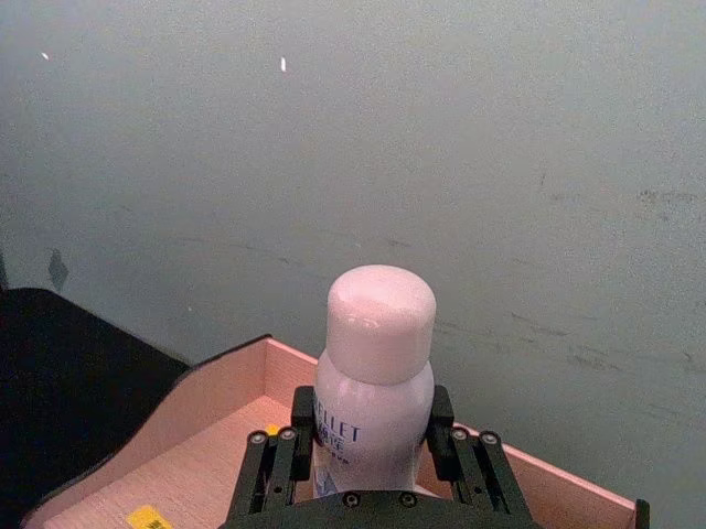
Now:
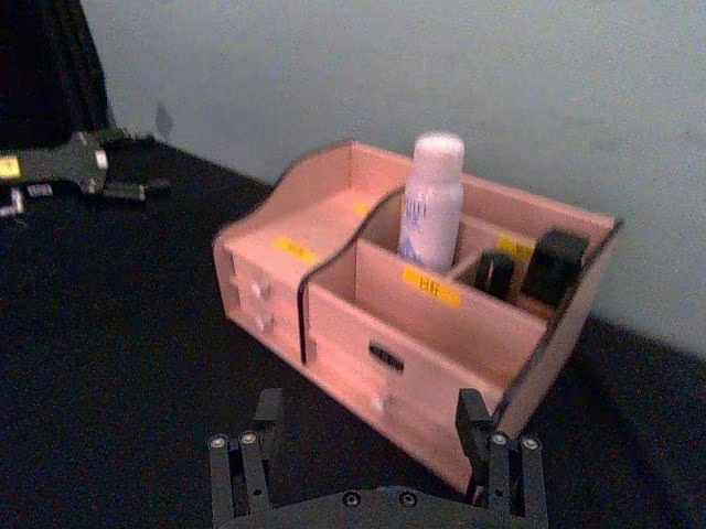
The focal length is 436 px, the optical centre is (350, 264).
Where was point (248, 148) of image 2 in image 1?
[151, 312]
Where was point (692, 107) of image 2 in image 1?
[693, 331]
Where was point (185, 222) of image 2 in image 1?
[39, 423]
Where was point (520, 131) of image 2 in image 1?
[479, 334]
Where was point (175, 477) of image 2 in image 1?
out of view
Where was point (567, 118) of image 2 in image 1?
[537, 325]
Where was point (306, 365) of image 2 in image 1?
out of view
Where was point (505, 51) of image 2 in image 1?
[456, 241]
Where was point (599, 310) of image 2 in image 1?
out of view
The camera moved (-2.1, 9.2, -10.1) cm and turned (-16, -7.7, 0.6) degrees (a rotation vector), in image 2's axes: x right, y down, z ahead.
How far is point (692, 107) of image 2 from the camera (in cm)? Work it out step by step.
In image 1: (693, 331)
Lens distortion: small
Corrected for the turn = (693, 331) rotated by (16, 7.7, -0.6) degrees = (799, 205)
Disparity in x = 799 - 692 = 107 px
Pixels from centre = 799 - 350 = 449 px
Depth = (focal length · move right - pixels from centre · move ahead) / disparity = (436 · (-2.1) - 449 · (-10.1)) / 107 = (-915.6 - (-4534.9)) / 107 = 3619.3 / 107 = 33.8 cm
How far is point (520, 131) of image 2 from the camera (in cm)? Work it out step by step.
In image 1: (479, 334)
Lens distortion: small
Corrected for the turn = (479, 334) rotated by (16, 7.7, -0.6) degrees = (545, 210)
Disparity in y = 210 - 131 = 79 px
Pixels from centre = 210 - 264 = -54 px
Depth = (focal length · move down - pixels from centre · move ahead) / disparity = (436 · 9.2 - (-54) · (-10.1)) / 79 = (4011.2 - 545.4) / 79 = 3465.8 / 79 = 43.9 cm
